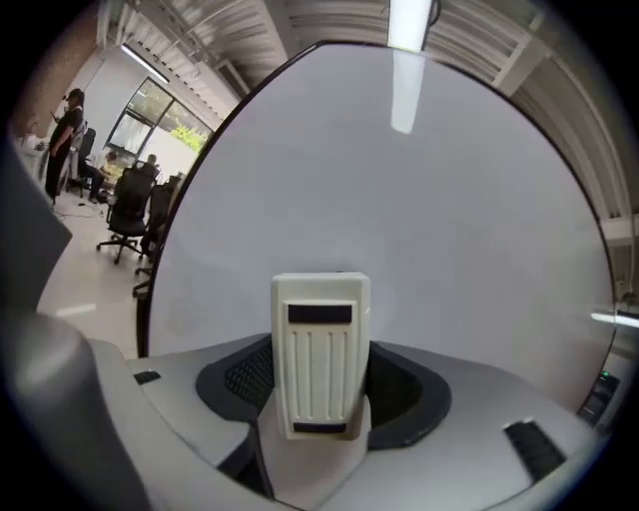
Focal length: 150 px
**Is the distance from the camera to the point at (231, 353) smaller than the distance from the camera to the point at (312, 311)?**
yes

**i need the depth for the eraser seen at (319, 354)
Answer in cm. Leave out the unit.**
8.4

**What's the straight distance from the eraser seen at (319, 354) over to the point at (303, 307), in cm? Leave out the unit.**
3.2

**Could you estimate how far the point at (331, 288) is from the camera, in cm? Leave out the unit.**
9.1

